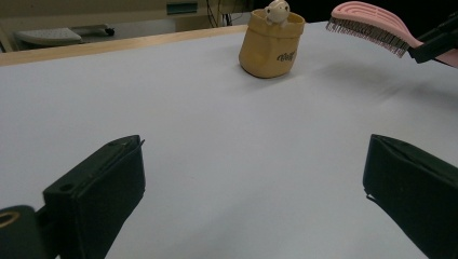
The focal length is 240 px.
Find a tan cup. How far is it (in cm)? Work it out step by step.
Pixel: (268, 54)
Edges: (245, 36), (296, 51)
Apparent size = √((296 - 245)² + (51 - 36)²) = 53 px
Real size ≈ 7.5 cm
Distance from the camera = focal length · real size / apparent size = 240 · 7.5 / 53 = 34.0 cm
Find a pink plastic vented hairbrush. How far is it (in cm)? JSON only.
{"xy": [361, 19], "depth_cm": 32.2}
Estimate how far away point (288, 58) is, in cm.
33.2
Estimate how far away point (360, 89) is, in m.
0.355
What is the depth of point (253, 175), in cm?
20.2
